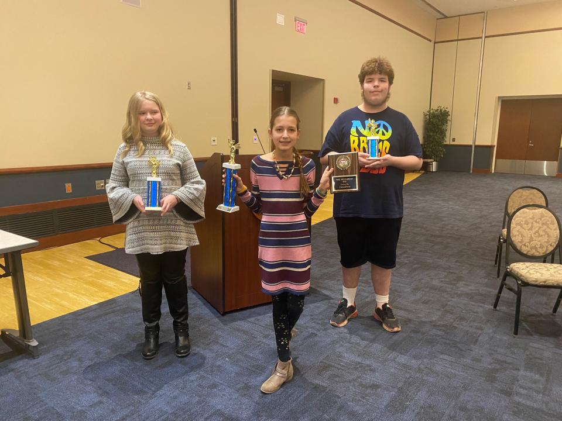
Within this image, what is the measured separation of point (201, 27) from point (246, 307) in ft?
13.7

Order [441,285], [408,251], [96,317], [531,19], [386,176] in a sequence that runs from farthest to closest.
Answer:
1. [531,19]
2. [408,251]
3. [441,285]
4. [96,317]
5. [386,176]

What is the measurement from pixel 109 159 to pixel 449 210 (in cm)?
510

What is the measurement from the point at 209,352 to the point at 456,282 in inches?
86.7

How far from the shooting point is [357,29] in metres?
8.73

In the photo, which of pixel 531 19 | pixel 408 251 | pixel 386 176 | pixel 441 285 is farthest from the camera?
pixel 531 19

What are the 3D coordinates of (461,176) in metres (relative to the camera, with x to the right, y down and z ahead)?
(4.97, -0.93, 11.15)

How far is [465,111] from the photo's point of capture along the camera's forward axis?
1216cm

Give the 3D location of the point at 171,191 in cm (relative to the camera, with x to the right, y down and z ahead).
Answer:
(-55, -10, 204)

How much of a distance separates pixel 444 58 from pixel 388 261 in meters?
12.0

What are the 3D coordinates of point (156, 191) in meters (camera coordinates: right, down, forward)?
(-0.57, -0.09, 1.83)

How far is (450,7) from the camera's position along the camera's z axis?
1130 cm

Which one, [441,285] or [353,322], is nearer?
[353,322]

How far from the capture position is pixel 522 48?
11.0 m

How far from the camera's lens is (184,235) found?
2104mm

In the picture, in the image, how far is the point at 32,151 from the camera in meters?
4.03

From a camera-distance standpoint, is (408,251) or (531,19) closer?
(408,251)

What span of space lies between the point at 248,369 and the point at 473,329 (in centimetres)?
146

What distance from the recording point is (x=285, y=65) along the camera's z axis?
22.9ft

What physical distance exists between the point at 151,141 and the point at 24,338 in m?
1.30

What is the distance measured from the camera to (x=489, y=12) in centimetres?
1140

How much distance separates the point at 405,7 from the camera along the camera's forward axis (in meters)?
10.7
